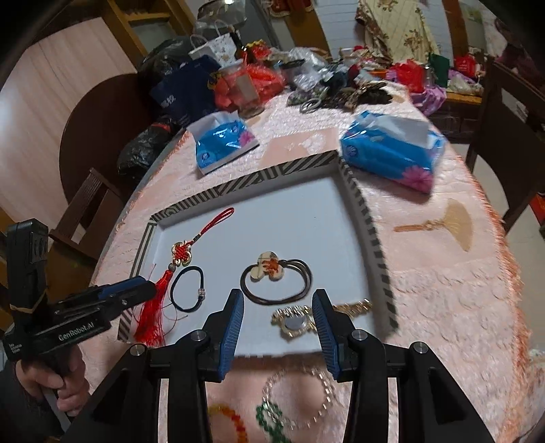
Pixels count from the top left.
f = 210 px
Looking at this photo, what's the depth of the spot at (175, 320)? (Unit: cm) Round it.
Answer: 24 centimeters
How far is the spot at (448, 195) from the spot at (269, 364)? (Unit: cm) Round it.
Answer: 28 centimeters
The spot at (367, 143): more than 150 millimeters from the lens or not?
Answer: Yep
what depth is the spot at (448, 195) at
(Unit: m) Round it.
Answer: 0.19 meters
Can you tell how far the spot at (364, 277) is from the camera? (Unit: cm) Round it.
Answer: 19 centimeters
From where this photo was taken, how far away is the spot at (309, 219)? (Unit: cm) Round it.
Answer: 25 centimeters
